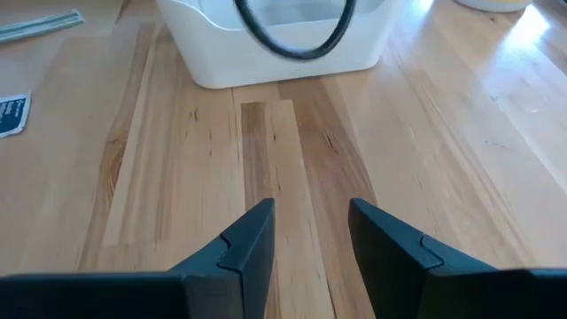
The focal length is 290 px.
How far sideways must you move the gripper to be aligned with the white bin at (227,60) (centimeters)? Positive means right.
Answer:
-6.1
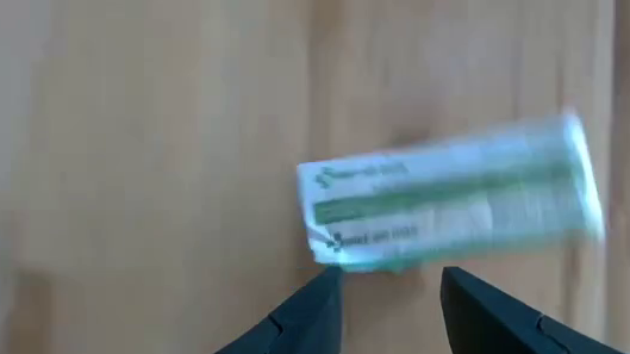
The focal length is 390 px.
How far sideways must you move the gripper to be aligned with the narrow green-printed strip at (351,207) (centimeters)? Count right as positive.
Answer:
-1.3
